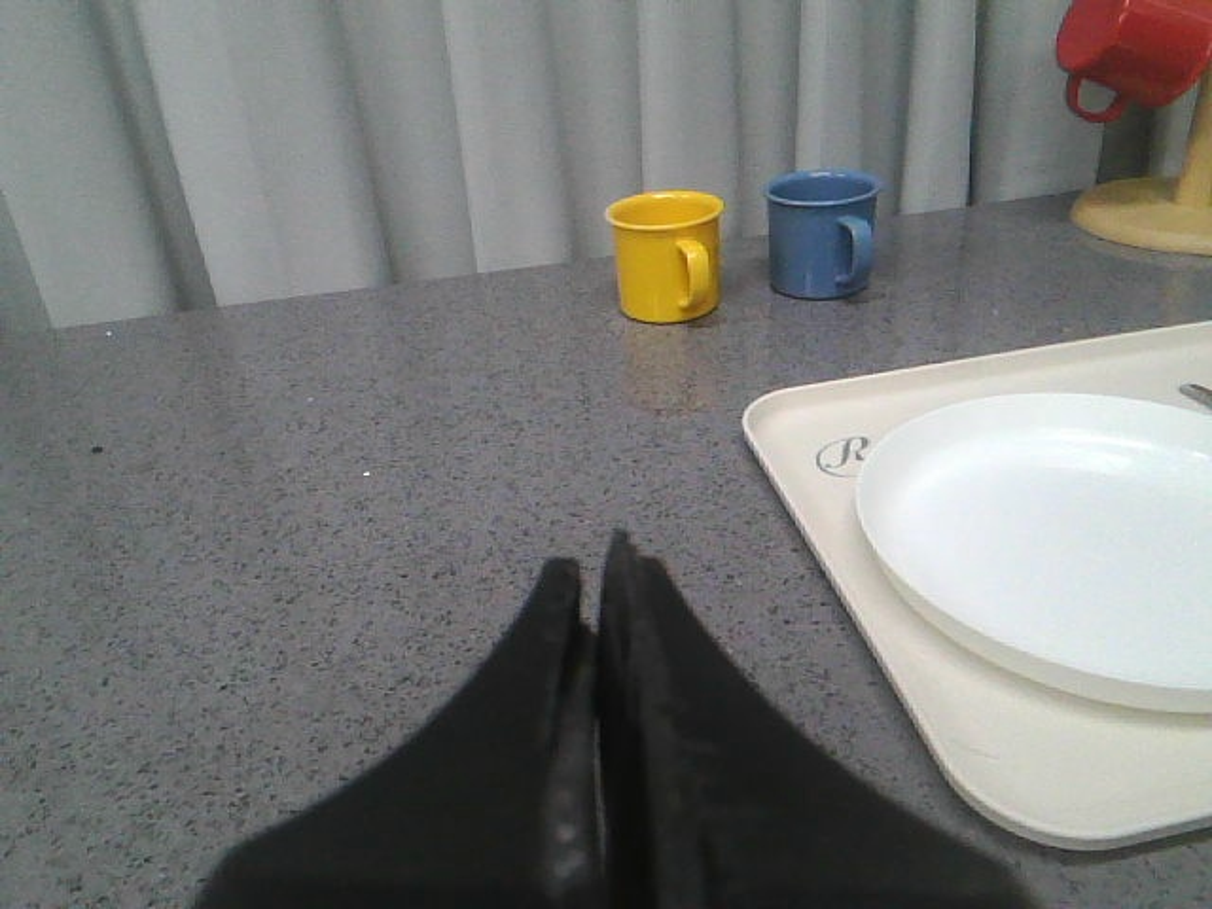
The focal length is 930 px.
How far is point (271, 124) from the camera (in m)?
0.65
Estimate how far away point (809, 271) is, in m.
0.61
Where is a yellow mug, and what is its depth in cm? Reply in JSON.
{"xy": [667, 231], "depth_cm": 57.1}
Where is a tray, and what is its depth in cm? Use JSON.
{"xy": [1063, 767], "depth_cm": 28.0}
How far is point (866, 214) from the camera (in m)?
0.59
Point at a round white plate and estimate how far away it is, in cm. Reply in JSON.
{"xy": [1042, 521], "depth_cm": 38.2}
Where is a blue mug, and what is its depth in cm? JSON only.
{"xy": [822, 209], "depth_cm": 58.5}
